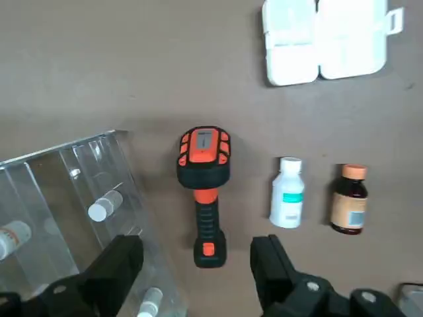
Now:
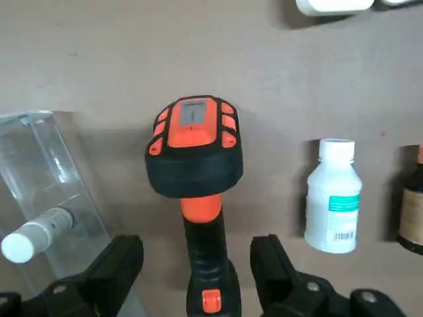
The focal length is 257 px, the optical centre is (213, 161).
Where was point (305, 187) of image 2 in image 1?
[271, 187]
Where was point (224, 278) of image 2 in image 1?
[216, 236]
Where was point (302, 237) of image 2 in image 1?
[268, 218]
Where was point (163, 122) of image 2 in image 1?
[186, 144]
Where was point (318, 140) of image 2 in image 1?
[280, 158]
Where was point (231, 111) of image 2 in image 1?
[227, 139]
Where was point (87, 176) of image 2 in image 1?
[134, 171]
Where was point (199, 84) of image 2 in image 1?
[208, 119]
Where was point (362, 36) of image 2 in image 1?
[311, 95]
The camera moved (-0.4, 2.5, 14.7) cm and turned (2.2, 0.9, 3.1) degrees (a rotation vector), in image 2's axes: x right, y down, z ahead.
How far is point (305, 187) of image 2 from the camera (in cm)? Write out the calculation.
Same point in image 1: (271, 187)
Lens distortion: small
Without the rotation = (271, 187) rotated by (-2.2, -0.9, -3.1) degrees = (269, 194)
Shift in x = 269 − 305 = -36 px
Pixels from centre = 269 − 213 = 56 px
Depth = (focal length × move right − pixels from centre × move ahead) ÷ shift = (257 × (-0.4) − 56 × 14.7) ÷ (-36) = (-102.8 − 823.2) ÷ (-36) = -926 ÷ (-36) = 25.7 cm
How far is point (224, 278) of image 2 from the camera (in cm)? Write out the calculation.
Same point in image 1: (216, 236)
Lens distortion: small
Without the rotation = (216, 236) rotated by (-2.2, -0.9, -3.1) degrees = (216, 247)
Shift in y = 247 − 278 = -31 px
Pixels from centre = 247 − 161 = 86 px
Depth = (focal length × move down − pixels from centre × move ahead) ÷ shift = (257 × 2.5 − 86 × 14.7) ÷ (-31) = (642.5 − 1264.2) ÷ (-31) = -621.7 ÷ (-31) = 20.1 cm
